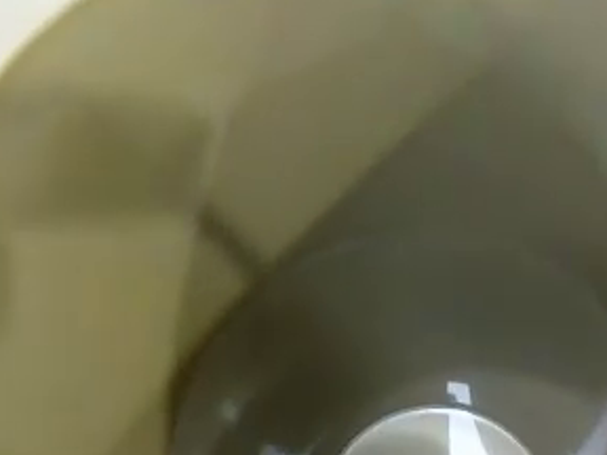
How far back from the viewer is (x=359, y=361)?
0.514 feet

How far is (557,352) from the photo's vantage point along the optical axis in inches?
5.65

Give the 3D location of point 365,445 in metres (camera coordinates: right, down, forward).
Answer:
(0.012, 0.046, 0.156)

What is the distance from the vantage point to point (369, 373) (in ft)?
0.52

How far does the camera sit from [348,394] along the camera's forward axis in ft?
0.52

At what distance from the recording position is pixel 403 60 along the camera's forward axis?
0.394 feet

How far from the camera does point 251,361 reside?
149 millimetres

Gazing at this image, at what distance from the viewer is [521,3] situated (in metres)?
0.10

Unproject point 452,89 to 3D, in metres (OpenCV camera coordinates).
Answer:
(0.024, -0.023, 0.122)

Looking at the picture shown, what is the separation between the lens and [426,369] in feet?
0.52

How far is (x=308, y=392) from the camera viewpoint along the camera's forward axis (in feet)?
0.51
